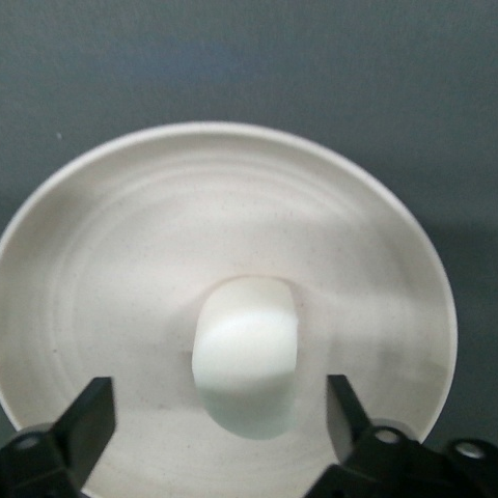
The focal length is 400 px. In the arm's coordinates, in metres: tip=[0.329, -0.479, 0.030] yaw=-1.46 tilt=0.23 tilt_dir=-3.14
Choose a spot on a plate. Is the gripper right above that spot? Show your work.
Plate: at (98, 270)
Going straight down, the gripper lands at: (221, 405)
Offset right in the image ≈ -0.056 m
Offset up in the image ≈ 0.048 m
Image right, in the arm's axes = (cos(yaw), sin(yaw)) = (cos(-1.46), sin(-1.46)) = (0.111, -0.994)
Image up, in the arm's axes = (-sin(yaw), cos(yaw)) = (0.994, 0.111)
Move = offset right × image right + offset up × image up = -0.056 × (0.111, -0.994) + 0.048 × (0.994, 0.111) = (0.041, 0.061) m
Goal = tip + move = (0.329, -0.479) + (0.041, 0.061) = (0.370, -0.418) m
Distance to move = √(0.041² + 0.061²) = 0.073 m
Lined up (within 0.02 m)? 0.073 ≥ 0.02, so no
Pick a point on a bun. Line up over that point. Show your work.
Bun: at (246, 358)
Going straight down, the gripper lands at: (221, 405)
Offset right in the image ≈ 0.011 m
Offset up in the image ≈ 0.026 m
Image right, in the arm's axes = (cos(yaw), sin(yaw)) = (cos(-1.46), sin(-1.46)) = (0.111, -0.994)
Image up, in the arm's axes = (-sin(yaw), cos(yaw)) = (0.994, 0.111)
Move = offset right × image right + offset up × image up = 0.011 × (0.111, -0.994) + 0.026 × (0.994, 0.111) = (0.027, -0.008) m
Goal = tip + move = (0.329, -0.479) + (0.027, -0.008) = (0.356, -0.487) m
Distance to move = √(0.027² + (-0.008)²) = 0.028 m
Lined up before the move (within 0.02 m)? 0.028 ≥ 0.02, so no
